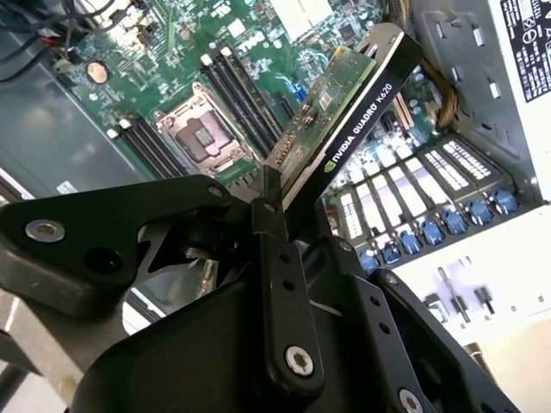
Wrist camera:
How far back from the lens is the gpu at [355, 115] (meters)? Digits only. 0.118
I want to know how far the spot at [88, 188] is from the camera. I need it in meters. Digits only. 0.322
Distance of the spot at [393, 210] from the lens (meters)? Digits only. 0.331
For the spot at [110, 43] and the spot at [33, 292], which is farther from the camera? spot at [110, 43]
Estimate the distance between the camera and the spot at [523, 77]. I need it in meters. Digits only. 0.205
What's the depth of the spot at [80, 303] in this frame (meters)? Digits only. 0.062
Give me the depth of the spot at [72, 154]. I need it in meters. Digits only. 0.326
